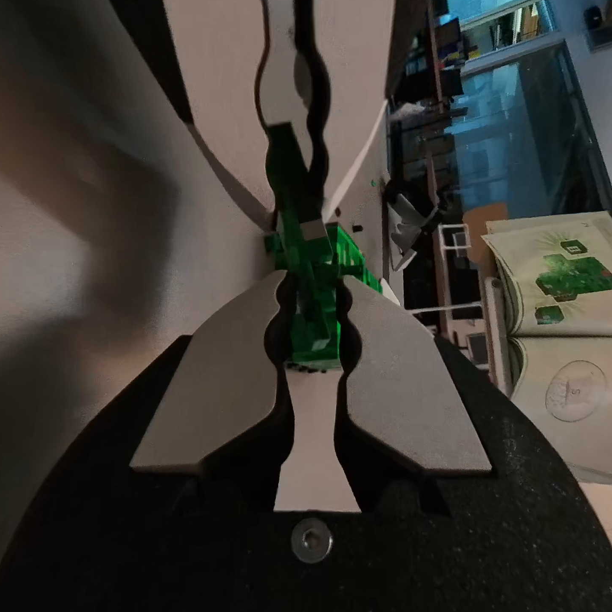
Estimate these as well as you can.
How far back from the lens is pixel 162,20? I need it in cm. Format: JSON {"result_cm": 9.1}
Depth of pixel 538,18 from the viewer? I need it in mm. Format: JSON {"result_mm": 4808}
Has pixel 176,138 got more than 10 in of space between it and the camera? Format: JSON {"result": false}
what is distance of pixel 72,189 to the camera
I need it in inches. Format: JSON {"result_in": 4.9}
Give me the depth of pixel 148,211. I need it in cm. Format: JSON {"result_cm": 15.5}
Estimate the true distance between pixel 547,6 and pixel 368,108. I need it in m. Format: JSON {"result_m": 6.990}
